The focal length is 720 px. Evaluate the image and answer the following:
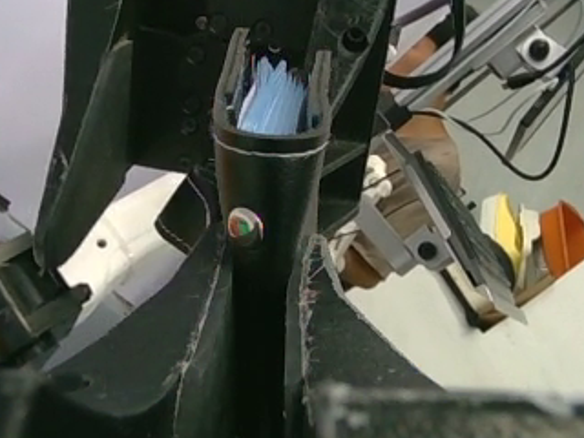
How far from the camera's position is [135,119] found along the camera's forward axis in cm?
24.0

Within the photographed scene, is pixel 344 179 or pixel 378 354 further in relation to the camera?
pixel 344 179

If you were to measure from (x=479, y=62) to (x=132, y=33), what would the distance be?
24.76 inches

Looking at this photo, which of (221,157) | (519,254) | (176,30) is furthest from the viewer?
(519,254)

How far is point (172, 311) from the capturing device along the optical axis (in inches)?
3.90

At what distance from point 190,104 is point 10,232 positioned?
610 mm

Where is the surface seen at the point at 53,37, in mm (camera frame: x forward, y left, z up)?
(710, 240, 183)

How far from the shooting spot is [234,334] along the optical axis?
0.299 ft

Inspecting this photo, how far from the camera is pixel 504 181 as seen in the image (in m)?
3.07

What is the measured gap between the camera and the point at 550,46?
2.501ft

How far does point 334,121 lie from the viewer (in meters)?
0.23

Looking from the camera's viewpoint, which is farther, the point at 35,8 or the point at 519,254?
the point at 519,254

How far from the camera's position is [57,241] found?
0.619 ft

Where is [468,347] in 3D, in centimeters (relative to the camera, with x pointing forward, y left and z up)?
(271.8, -65.6, -47.6)

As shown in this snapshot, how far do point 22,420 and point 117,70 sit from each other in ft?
0.62

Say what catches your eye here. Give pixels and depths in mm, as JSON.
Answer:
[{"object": "credit cards", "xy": [272, 101], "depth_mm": 117}]

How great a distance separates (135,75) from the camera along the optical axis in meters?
0.23

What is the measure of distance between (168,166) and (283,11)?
0.07m
